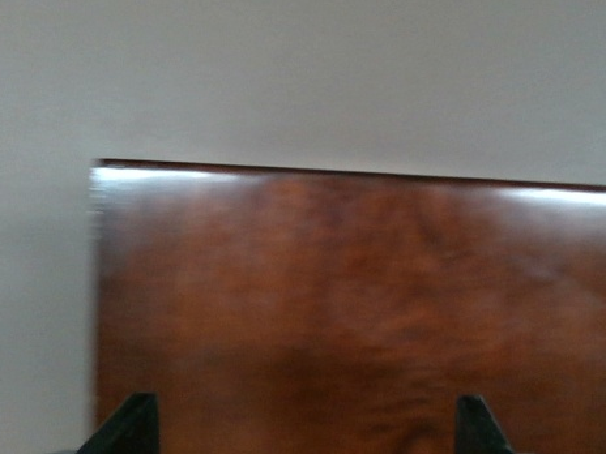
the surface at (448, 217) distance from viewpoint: 22.3 centimeters.
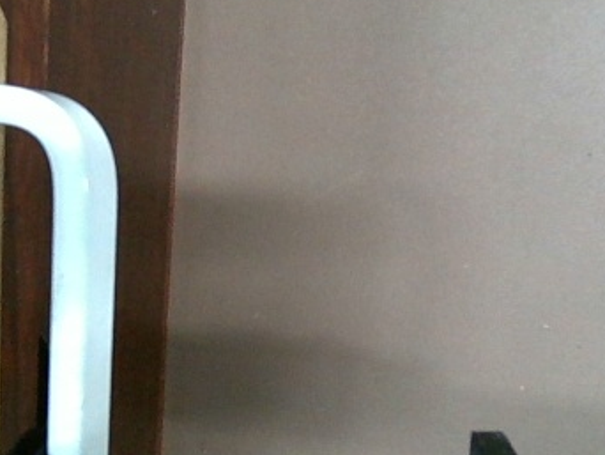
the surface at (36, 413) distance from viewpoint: 17.6 centimeters.
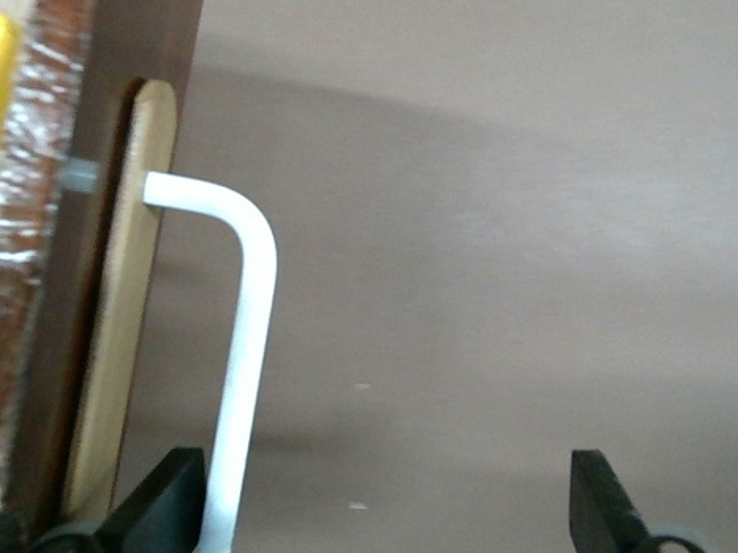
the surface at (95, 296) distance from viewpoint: 13.3 centimeters.
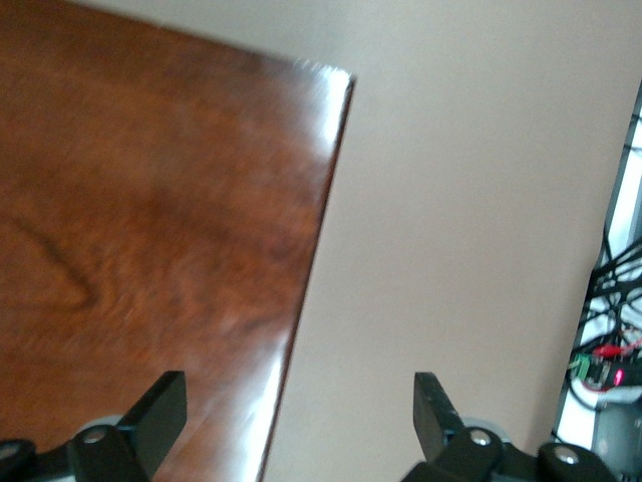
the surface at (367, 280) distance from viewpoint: 44.6 centimeters.
